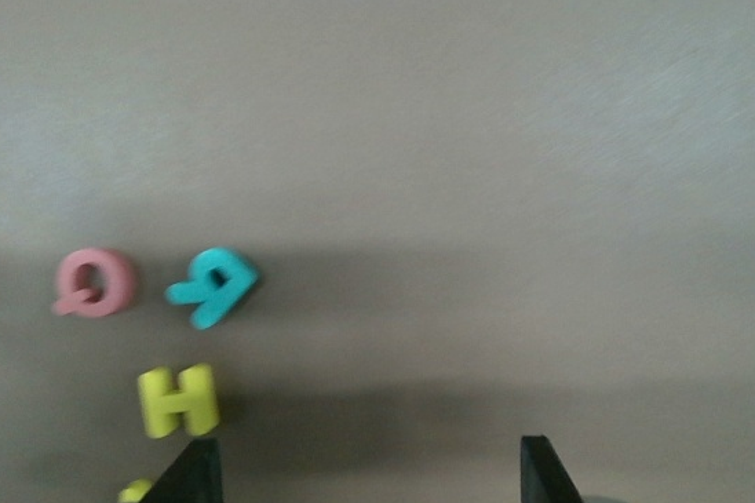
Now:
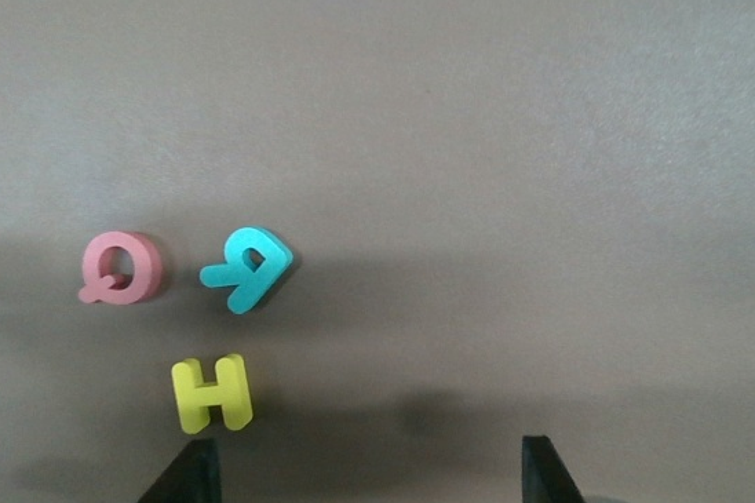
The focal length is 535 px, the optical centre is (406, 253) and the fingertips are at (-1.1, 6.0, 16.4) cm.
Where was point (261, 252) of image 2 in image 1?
[226, 272]
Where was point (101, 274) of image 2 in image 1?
[74, 289]
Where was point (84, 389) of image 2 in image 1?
[59, 393]
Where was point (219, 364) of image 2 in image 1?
[186, 373]
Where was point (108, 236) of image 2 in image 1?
[81, 253]
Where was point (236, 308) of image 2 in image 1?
[200, 323]
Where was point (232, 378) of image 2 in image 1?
[199, 386]
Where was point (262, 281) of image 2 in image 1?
[227, 299]
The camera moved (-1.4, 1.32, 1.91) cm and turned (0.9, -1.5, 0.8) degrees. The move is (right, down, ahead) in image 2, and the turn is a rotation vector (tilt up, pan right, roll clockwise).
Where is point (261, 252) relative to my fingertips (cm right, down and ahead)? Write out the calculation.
In image 1: (226, 272)
Lens distortion: small
With the camera's turn undone = (226, 272) rotated by (-0.9, 1.5, -0.8) degrees = (242, 283)
Parallax in y = 283 - 252 = 31 px
Pixels from centre = 283 - 253 = 30 px
Depth = (focal length * move down - pixels from centre * move ahead) / parallax = (535 * 1.32 - 30 * 1.91) / 31 = (706.2 - 57.3) / 31 = 648.9 / 31 = 20.9 cm
Right of the camera = (x - centre x) * depth / focal length = (261 - 406) * 20.9 / 535 = -5.7 cm
Down from the camera = (y - centre y) * depth / focal length = (252 - 253) * 20.9 / 535 = 0.0 cm
Offset = (right, down, depth) - fingertips = (-5.7, 0.0, 20.9) - (-1.1, 6.0, 16.4) = (-4.6, -6.0, 4.5) cm
If I closed now, would that point be between the fingertips? no
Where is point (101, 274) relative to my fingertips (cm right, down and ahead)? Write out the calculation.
In image 1: (74, 289)
Lens distortion: small
With the camera's turn undone = (74, 289) rotated by (-0.9, 1.5, -0.8) degrees = (93, 301)
Parallax in y = 301 - 274 = 27 px
Pixels from centre = 301 - 253 = 48 px
Depth = (focal length * move down - pixels from centre * move ahead) / parallax = (535 * 1.32 - 48 * 1.91) / 27 = (706.2 - 91.68) / 27 = 614.52 / 27 = 22.8 cm
Right of the camera ~ -13.2 cm
Down from the camera ~ 0.9 cm
Offset = (right, down, depth) - fingertips = (-13.2, 0.9, 22.8) - (-1.1, 6.0, 16.4) = (-12.1, -5.1, 6.4) cm
If I closed now, would that point be between the fingertips? no
